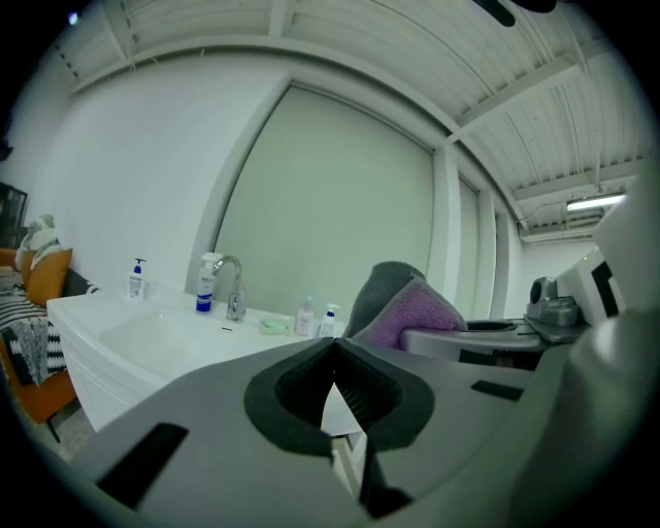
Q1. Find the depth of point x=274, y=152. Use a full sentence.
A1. The distance from the camera to point x=274, y=152 is 841 millimeters.

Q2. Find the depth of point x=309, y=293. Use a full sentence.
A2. The distance from the camera to point x=309, y=293 is 911 millimeters.

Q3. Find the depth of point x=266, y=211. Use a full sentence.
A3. The distance from the camera to point x=266, y=211 is 832 millimeters.

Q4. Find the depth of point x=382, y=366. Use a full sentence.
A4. The distance from the camera to point x=382, y=366 is 61 millimeters.

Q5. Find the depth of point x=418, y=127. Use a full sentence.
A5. The distance from the camera to point x=418, y=127 is 1123 millimeters.

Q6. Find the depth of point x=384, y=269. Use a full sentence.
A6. The distance from the camera to point x=384, y=269 is 162 millimeters.

